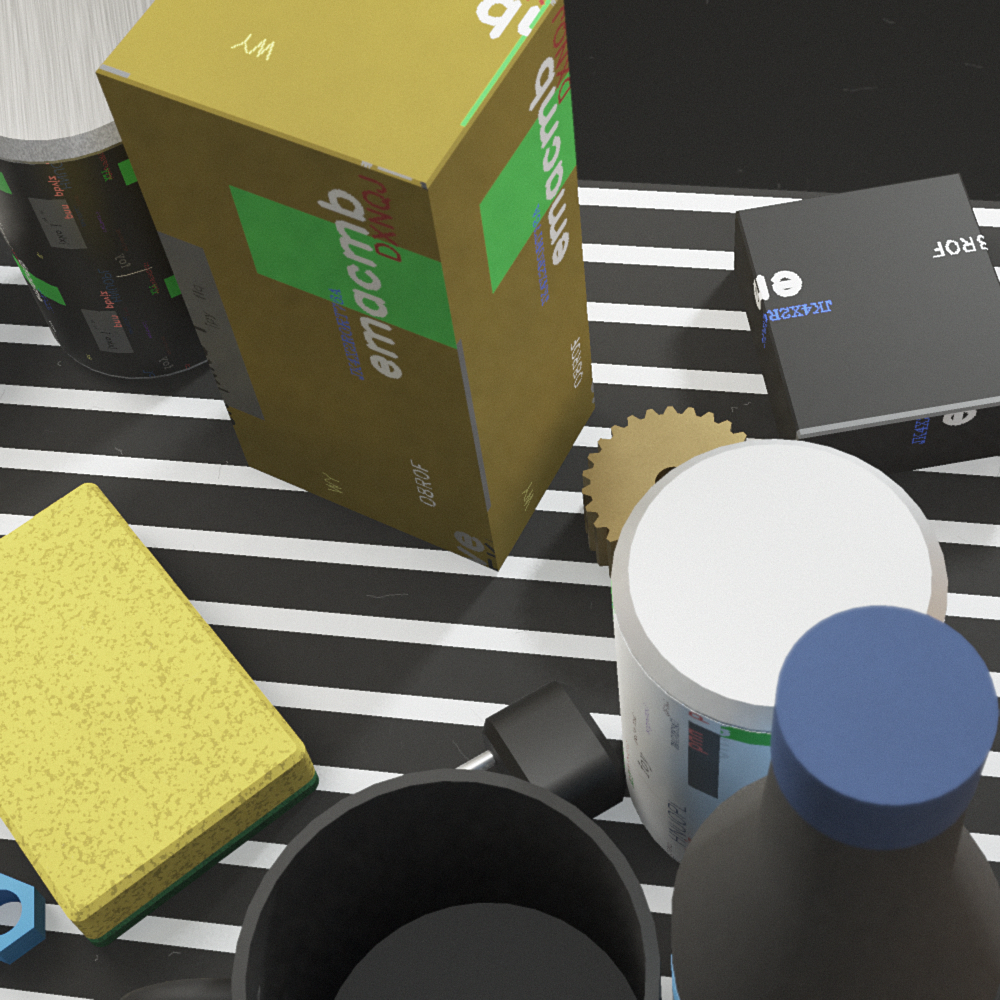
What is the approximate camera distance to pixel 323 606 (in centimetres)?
52.5

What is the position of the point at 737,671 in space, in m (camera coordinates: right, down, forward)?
(0.051, 0.037, 0.381)

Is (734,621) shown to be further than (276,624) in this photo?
No

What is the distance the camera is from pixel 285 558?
0.53 metres

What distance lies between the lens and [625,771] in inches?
18.80

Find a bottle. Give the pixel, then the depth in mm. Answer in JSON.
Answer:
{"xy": [852, 830], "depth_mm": 247}

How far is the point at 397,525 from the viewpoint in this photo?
20.98 inches

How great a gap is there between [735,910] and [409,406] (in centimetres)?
20.2

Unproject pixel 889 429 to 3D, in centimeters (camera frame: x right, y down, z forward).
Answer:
(11.1, -2.0, 50.9)

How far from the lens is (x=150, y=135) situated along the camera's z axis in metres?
0.42

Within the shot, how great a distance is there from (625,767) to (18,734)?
164mm

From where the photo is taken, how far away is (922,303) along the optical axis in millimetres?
526

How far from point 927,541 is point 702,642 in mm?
56

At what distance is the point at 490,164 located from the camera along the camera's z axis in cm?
40.7

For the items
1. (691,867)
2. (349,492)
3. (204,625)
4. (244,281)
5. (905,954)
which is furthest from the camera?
(349,492)

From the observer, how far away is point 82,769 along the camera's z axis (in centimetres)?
47.7

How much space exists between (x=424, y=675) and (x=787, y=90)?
1.19m

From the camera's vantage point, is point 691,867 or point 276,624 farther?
point 276,624
